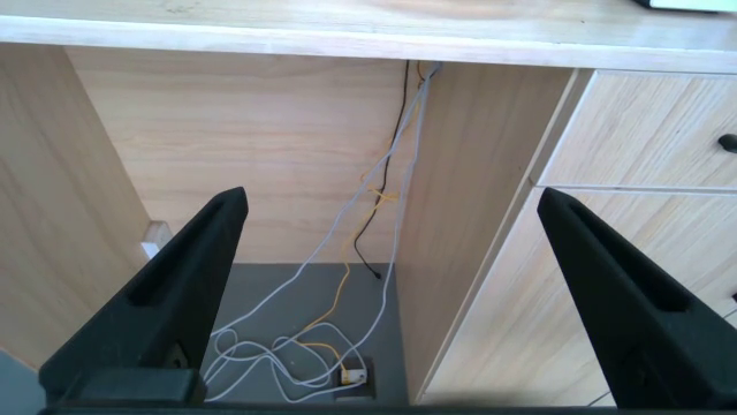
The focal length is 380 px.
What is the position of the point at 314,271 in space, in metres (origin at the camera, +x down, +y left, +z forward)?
(0.182, 0.180, 1.248)

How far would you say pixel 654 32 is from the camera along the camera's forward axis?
0.309 m

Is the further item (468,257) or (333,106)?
(333,106)

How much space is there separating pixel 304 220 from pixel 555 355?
720mm

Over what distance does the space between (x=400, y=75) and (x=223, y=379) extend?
0.898m

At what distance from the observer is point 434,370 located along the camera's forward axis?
76.1 centimetres

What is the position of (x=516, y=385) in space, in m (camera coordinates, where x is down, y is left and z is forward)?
(0.351, -0.298, 0.803)

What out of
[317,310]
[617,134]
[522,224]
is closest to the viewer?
[617,134]

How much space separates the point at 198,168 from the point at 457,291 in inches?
28.39

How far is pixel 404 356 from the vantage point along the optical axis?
1086 mm

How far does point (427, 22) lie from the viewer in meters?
0.280

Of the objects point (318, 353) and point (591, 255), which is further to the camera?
point (318, 353)

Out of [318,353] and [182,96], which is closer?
[182,96]

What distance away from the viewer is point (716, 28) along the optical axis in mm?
326

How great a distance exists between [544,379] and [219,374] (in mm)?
812

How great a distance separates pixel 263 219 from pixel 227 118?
0.337 meters

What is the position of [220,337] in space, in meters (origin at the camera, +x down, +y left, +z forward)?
(0.351, 0.432, 1.115)

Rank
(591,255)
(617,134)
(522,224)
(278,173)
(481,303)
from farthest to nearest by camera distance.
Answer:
1. (278,173)
2. (481,303)
3. (522,224)
4. (617,134)
5. (591,255)

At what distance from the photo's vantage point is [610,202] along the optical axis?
39.2 cm

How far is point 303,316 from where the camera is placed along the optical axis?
1.155 m

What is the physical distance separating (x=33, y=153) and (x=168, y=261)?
2.661ft

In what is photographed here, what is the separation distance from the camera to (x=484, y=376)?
762mm

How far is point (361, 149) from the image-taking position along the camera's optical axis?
3.124 feet
